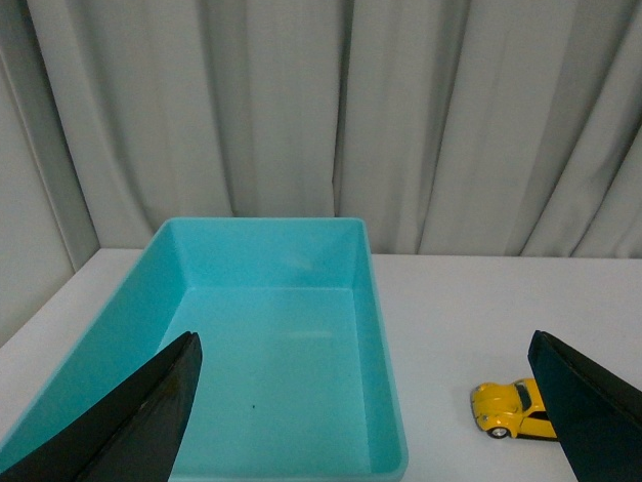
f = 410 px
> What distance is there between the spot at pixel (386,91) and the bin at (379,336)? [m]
The distance is about 0.300m.
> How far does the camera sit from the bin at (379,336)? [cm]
It's about 31.5cm away.
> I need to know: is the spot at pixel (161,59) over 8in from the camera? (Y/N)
Y
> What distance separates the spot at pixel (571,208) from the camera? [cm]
Depth: 55.5cm.
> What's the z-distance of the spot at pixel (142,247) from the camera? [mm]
About 622mm.
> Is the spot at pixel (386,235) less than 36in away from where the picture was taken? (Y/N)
Y
